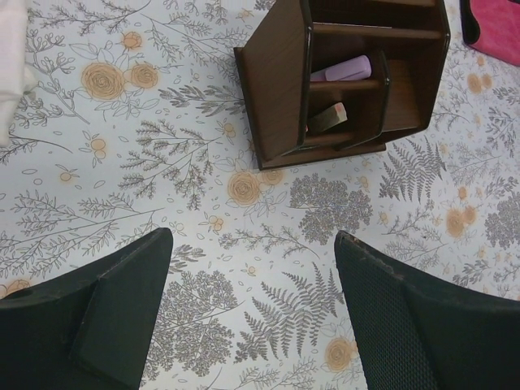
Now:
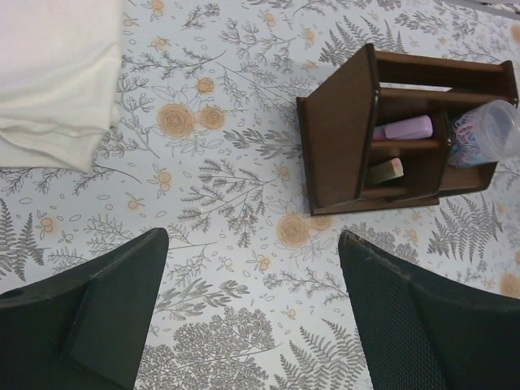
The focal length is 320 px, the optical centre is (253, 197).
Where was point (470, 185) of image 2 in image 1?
[411, 126]
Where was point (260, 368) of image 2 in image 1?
[225, 327]
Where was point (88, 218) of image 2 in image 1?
[14, 196]
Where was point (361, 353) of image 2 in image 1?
[323, 301]
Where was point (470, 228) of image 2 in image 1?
[417, 170]
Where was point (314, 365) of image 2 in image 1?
[279, 317]
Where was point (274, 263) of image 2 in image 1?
[228, 223]
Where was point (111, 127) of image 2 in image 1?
[27, 92]
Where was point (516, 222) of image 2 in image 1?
[457, 160]
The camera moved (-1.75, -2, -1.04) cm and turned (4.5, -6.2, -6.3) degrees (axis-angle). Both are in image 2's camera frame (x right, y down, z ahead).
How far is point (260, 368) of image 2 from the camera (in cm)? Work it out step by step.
Same point in image 1: (225, 327)
Lens distortion: small
Corrected for the turn = (225, 327) rotated by (-4.5, 6.2, 6.3) degrees = (243, 354)
Parallax in x = 243 - 260 = -17 px
Pixels from centre = 243 - 253 = -10 px
Depth = (focal length · move right - pixels from centre · move ahead) / parallax = (320 · (-1.75) - (-10) · (-1.04)) / (-17) = (-560 - 10.4) / (-17) = -570.4 / (-17) = 33.6 cm
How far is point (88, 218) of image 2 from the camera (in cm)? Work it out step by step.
Same point in image 1: (14, 196)
Lens distortion: small
Corrected for the turn = (14, 196) rotated by (-4.5, 6.2, 6.3) degrees = (64, 198)
Parallax in x = 64 - 88 = -24 px
Pixels from centre = 64 - 253 = -189 px
Depth = (focal length · move right - pixels from centre · move ahead) / parallax = (320 · (-1.75) - (-189) · (-1.04)) / (-24) = (-560 - 196.56) / (-24) = -756.56 / (-24) = 31.5 cm
